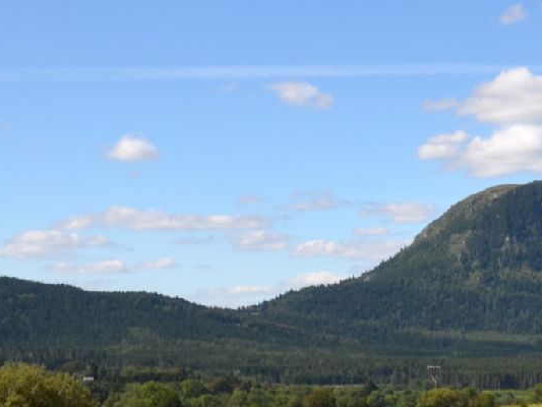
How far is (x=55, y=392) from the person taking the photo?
76.6m

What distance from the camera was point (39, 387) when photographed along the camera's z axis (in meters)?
75.8

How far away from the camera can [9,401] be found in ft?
243

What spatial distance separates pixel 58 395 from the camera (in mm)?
76548

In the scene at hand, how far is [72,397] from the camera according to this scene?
77.4 m

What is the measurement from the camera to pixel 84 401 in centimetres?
7858

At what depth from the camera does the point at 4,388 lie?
75.5 m
